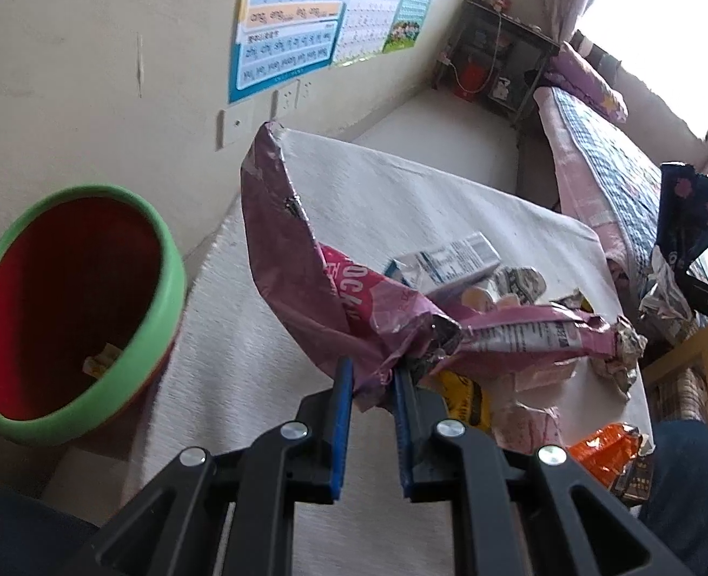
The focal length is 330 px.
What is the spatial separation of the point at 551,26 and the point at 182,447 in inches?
109.87

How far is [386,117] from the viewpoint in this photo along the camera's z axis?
1.496 meters

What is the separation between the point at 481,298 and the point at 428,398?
0.195m

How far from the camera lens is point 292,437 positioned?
0.249 feet

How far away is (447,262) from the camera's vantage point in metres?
0.262

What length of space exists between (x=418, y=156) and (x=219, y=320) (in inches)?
51.68

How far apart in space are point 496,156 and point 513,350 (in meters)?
1.694

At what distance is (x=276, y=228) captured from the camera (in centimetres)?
13.6

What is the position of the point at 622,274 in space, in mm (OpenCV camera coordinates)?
(440, -21, 416)

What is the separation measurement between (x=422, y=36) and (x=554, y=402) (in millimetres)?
1684

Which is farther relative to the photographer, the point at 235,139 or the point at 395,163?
the point at 235,139

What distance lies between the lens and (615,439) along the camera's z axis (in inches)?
7.91

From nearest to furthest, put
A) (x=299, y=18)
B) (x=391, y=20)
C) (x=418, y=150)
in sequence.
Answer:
(x=299, y=18), (x=391, y=20), (x=418, y=150)

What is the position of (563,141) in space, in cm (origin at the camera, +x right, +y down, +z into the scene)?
(70.7, -50.2, 88.7)

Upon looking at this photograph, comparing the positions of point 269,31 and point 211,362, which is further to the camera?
point 269,31

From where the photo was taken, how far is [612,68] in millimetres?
1461

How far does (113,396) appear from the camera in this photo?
156mm

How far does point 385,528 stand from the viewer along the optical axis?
7.16 inches

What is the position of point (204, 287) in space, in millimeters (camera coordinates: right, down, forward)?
(-122, 0, 252)

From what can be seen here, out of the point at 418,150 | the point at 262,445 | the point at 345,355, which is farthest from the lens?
the point at 418,150

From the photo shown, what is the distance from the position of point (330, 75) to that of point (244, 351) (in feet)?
2.873

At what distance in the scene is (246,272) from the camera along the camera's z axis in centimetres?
27.3

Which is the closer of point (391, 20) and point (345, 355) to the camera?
point (345, 355)
